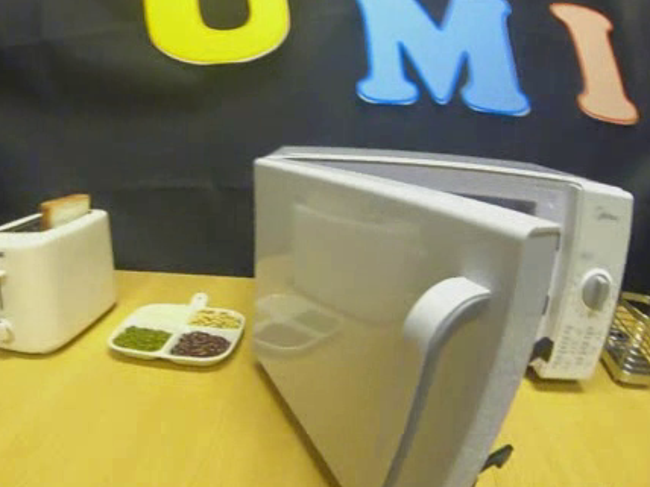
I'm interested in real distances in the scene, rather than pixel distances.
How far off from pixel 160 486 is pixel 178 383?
0.162m

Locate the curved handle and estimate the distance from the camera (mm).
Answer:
(444,310), 211 mm

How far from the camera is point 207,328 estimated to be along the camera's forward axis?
0.583m

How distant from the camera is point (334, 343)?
0.341 meters

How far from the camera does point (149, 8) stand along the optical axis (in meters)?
0.802

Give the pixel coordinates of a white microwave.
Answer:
(582,263)

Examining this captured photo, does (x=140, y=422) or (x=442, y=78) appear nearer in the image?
(x=140, y=422)

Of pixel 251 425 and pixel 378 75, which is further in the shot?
pixel 378 75

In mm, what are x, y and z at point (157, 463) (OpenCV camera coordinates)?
(-120, 196, 335)

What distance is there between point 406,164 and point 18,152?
2.431 feet

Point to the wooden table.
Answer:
[28, 437]

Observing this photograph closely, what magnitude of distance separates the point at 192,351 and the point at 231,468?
20.7cm

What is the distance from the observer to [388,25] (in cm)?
82.8

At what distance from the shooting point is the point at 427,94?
2.804ft

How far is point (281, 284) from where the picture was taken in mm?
438

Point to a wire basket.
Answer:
(635,340)

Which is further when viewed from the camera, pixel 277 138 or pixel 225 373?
pixel 277 138

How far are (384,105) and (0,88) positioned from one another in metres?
0.717

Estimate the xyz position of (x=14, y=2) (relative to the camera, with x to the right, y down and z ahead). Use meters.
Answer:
(-0.530, -0.596, 0.754)

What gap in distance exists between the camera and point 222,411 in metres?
0.420

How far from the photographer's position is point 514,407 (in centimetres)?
46.1

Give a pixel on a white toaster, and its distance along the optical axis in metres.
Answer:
[38, 281], 0.466 metres
